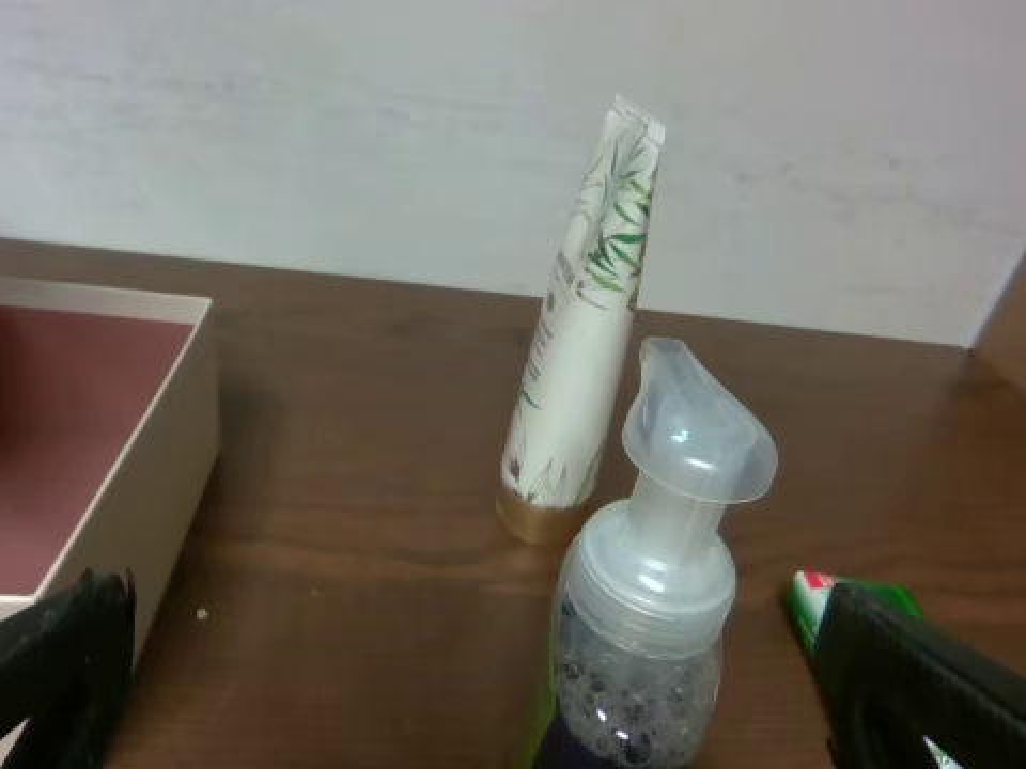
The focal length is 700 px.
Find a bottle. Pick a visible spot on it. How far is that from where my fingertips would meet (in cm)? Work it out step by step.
Where the fingertips would meet: pixel (470, 636), depth ≈ 9.5 cm
Bottle: pixel (646, 577), depth ≈ 16.6 cm
Ahead = object depth − fingertip depth = 16.6 − 9.5 = 7.1 cm
Right of the fingertips ≈ 4.2 cm
Down from the fingertips ≈ 1.2 cm
Distance = √(ahead² + right² + down²) = √(7.1² + 4.2² + 1.2²) = 8.3 cm
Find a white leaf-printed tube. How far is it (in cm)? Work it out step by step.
Pixel: (571, 377)
Opposite edges: (531, 542), (636, 108)
Size in the image = √((636 − 531)² + (542 − 108)²) = 447 px
Actual size ≈ 20.7 cm
Depth = focal length × actual size / size in the image = 700 × 20.7 / 447 = 32.4 cm
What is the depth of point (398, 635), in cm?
29.5
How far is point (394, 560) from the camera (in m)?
0.33
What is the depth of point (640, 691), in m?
0.17
